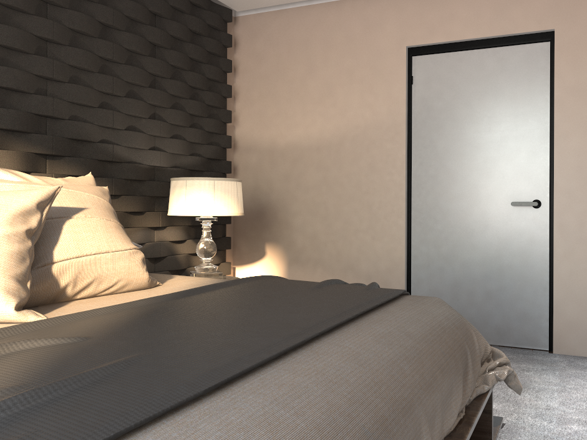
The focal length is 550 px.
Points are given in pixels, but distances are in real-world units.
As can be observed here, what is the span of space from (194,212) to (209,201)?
110 mm

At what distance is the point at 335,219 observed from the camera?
163 inches

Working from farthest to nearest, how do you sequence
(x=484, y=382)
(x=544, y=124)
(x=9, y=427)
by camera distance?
(x=544, y=124), (x=484, y=382), (x=9, y=427)

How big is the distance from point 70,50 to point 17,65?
1.08ft

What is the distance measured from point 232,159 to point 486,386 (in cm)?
310

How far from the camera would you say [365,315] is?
1.69 meters

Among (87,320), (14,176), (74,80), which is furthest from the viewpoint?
(74,80)

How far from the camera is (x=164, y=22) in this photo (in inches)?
148

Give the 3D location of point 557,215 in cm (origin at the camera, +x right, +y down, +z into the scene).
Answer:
(169, -2, 337)

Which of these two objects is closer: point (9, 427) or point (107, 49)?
point (9, 427)

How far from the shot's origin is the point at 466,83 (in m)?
3.69

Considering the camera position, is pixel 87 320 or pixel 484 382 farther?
pixel 484 382

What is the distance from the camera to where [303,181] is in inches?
168

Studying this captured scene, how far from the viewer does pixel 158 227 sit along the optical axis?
375 centimetres

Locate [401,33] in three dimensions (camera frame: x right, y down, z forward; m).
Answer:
(0.77, -1.34, 3.86)

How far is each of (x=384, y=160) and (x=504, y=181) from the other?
2.82ft

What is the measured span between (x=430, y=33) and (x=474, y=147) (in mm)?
862

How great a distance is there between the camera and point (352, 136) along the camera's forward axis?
406 centimetres

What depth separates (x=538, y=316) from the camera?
3.48m

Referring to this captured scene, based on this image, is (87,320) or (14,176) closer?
(87,320)

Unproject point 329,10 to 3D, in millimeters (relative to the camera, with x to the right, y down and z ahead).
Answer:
(272, -1596, 4135)

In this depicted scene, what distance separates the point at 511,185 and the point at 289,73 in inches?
74.9

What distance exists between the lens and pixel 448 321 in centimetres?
191
